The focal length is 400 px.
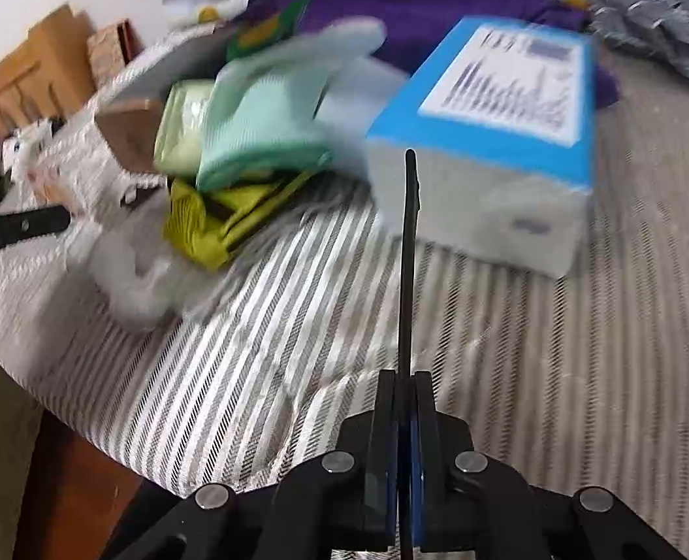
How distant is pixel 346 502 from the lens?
69 mm

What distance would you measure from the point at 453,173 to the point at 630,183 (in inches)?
5.26

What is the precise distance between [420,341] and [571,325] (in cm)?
6.6

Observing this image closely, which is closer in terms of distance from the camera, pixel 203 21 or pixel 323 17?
pixel 323 17

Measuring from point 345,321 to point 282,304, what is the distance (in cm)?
3.2

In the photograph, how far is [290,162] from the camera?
0.17m

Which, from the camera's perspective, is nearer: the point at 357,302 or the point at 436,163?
the point at 436,163

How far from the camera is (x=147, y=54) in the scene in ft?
1.63

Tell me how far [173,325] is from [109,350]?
4.5 cm

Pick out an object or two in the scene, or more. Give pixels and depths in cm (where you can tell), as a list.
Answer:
- thin black strap [409, 241]
- blue-white carton [501, 123]: 13.8 cm

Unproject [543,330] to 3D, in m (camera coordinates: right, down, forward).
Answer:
(0.082, 0.022, 0.153)

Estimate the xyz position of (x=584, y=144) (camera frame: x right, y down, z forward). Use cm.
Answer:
(8.9, -5.2, 12.6)

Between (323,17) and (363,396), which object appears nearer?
(363,396)

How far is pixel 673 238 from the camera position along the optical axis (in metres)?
0.16

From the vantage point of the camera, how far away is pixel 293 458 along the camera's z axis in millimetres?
145

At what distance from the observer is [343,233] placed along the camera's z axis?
7.99 inches

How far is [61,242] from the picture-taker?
26.3cm

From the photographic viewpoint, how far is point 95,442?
6.46 inches
